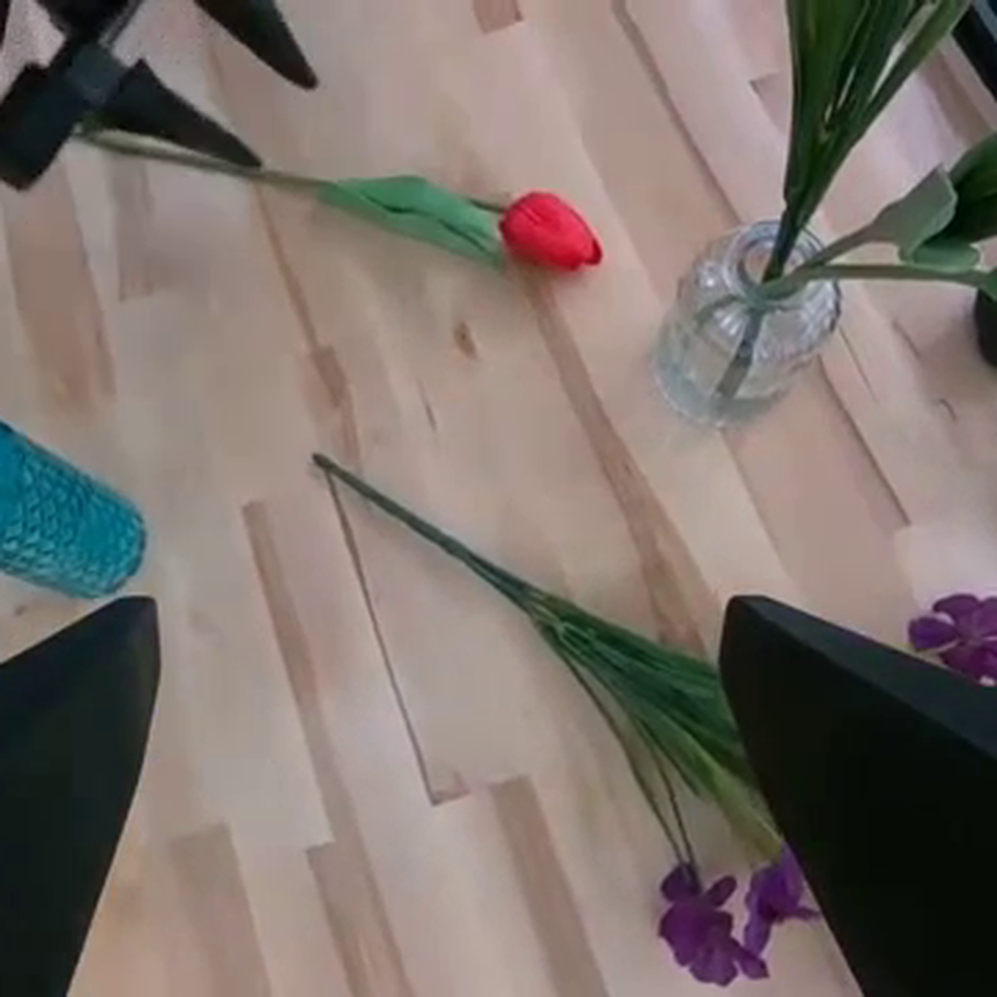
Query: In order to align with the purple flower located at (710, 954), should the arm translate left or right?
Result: Right!
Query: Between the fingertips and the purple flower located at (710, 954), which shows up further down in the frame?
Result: In the frame, the purple flower located at (710, 954) appears further down.
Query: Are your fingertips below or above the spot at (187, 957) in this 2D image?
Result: In the 2D image, the fingertips are above the spot at (187, 957).
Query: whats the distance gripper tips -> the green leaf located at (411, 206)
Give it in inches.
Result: It measures 15.1 inches.
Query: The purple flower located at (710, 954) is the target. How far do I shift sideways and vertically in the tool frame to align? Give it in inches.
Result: It's 4.3 inches right and 8.4 inches down in the gripper's frame.
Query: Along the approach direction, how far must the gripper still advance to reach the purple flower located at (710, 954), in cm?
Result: Around 14.5 centimetres forward.
